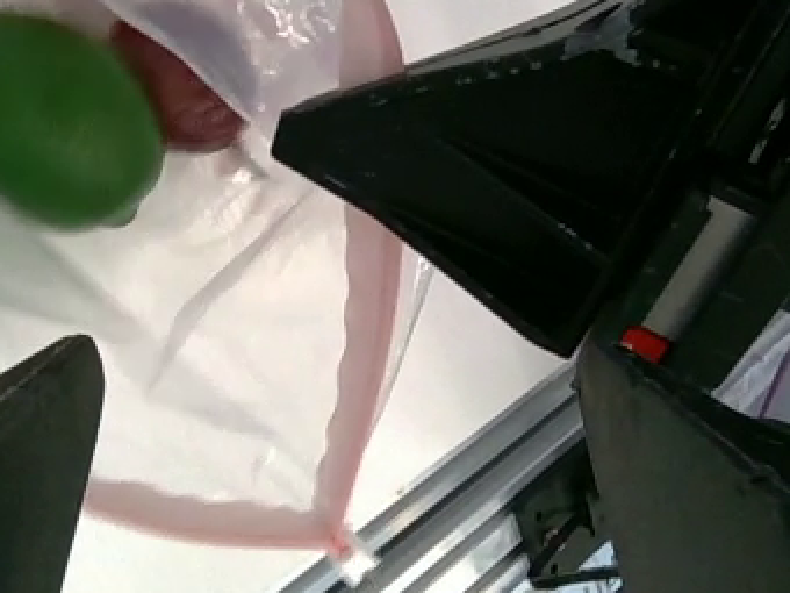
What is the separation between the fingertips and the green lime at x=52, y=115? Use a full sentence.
The green lime at x=52, y=115 is located 21.3 centimeters from the end effector's fingertips.
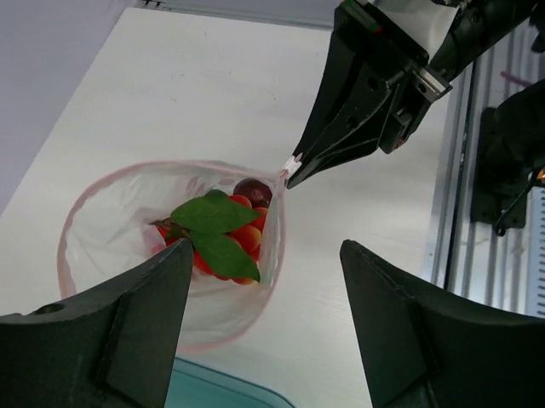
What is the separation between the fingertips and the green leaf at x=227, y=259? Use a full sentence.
The green leaf at x=227, y=259 is located 20.1 centimeters from the end effector's fingertips.
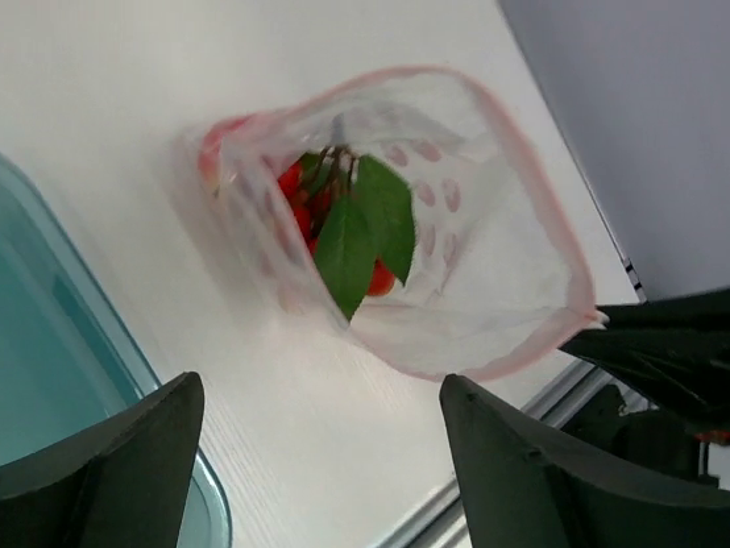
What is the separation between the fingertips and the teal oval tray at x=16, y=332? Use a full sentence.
The teal oval tray at x=16, y=332 is located 32.8 centimeters from the end effector's fingertips.
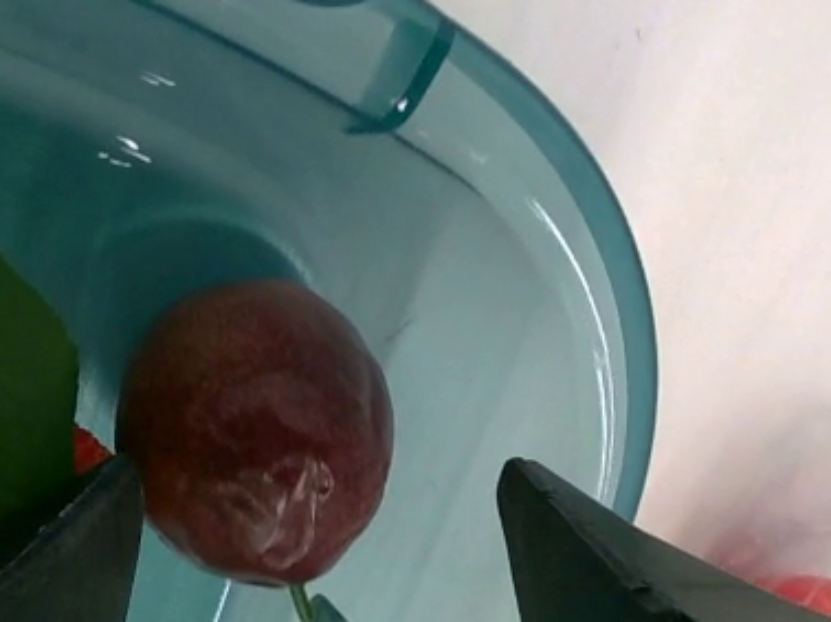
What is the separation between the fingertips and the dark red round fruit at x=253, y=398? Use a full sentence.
The dark red round fruit at x=253, y=398 is located 2.2 centimeters from the end effector's fingertips.
